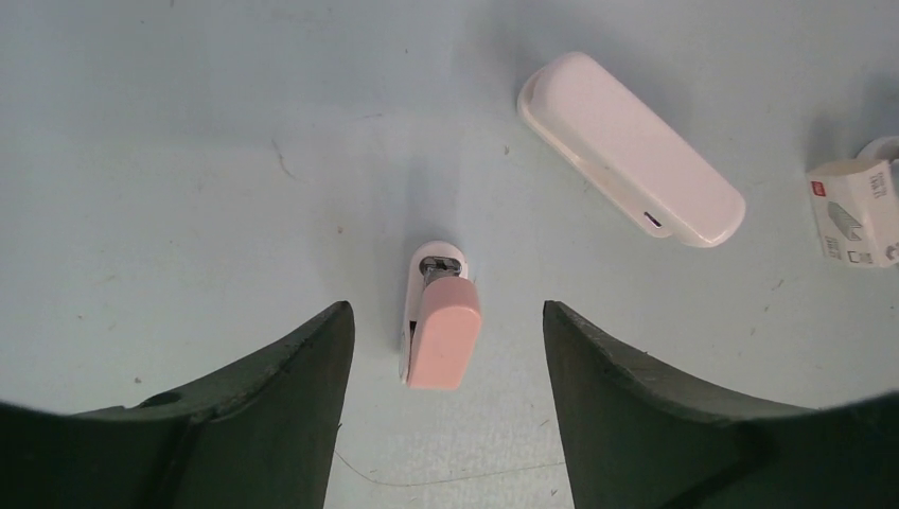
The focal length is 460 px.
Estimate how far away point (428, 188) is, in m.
0.211
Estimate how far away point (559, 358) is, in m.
0.125
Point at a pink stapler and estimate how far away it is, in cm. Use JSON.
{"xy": [441, 320], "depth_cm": 17.0}
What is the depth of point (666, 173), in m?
0.183
